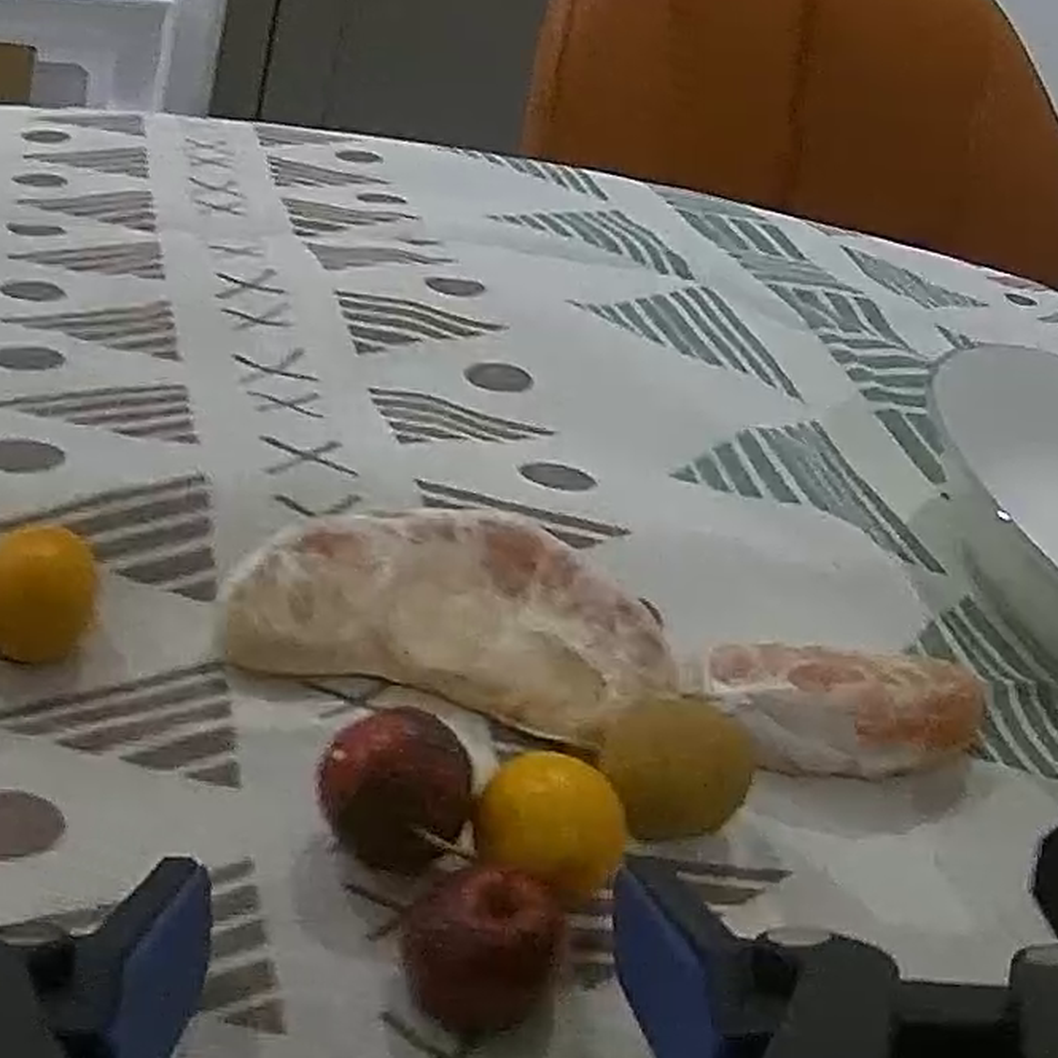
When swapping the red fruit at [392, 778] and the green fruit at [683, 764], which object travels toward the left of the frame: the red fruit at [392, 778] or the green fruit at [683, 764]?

the green fruit

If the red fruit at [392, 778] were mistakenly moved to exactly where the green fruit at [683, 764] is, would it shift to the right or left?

right

